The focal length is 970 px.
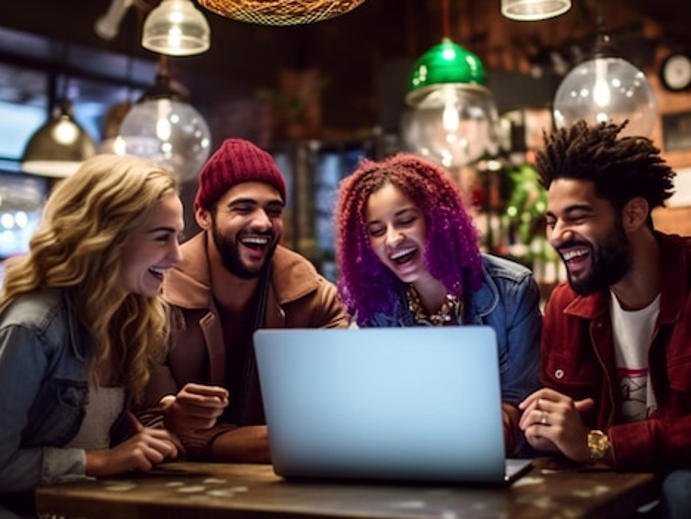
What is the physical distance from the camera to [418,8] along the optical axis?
754cm

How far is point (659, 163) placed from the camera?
1997 millimetres

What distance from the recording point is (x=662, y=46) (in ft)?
19.5

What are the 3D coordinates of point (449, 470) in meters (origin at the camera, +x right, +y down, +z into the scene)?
(0.16, 0.31, 1.44)

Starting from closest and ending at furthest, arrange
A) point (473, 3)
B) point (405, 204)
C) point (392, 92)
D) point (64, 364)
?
1. point (64, 364)
2. point (405, 204)
3. point (392, 92)
4. point (473, 3)

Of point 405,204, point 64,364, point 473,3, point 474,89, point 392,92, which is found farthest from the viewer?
point 473,3

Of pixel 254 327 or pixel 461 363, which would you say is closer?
pixel 461 363

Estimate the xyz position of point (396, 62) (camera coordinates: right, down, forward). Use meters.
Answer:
(0.31, -1.19, 5.82)

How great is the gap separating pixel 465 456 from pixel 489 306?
84 cm

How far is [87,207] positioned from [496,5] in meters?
5.52

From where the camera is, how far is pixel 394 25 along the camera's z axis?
25.0 feet

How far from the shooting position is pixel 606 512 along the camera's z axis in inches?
50.6

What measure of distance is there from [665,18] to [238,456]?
460 centimetres

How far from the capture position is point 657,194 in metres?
1.99

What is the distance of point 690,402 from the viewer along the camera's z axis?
1.77 m

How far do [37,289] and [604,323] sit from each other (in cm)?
111

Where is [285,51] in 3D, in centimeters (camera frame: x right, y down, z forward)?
(-47, -164, 762)

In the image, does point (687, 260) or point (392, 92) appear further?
point (392, 92)

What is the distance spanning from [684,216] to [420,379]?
4873 mm

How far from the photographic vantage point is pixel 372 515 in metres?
1.23

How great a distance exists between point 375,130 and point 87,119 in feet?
7.39

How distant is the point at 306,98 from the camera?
747 cm
